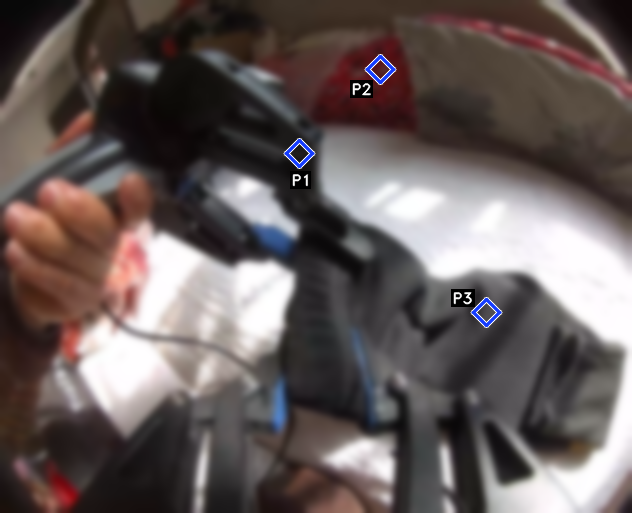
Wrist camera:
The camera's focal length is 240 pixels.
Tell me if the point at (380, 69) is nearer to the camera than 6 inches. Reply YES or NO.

NO

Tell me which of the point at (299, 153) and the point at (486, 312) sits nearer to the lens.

Pretty sure it's the point at (299, 153).

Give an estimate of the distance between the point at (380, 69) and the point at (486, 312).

Just about 21.7 inches.

